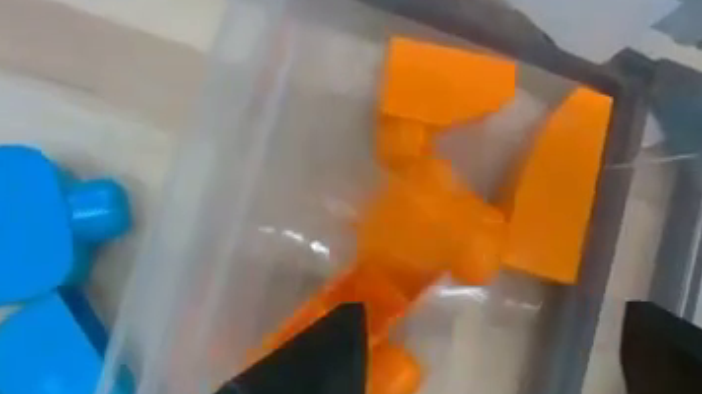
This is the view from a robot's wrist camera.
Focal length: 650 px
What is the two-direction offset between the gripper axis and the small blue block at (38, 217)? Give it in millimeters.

177 mm left / 32 mm down

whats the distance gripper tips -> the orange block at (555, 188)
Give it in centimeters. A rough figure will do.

21 cm

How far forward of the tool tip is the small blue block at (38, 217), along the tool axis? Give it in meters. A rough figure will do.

0.15 m

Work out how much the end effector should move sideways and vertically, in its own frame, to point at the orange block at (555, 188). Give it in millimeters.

41 mm right / 37 mm down

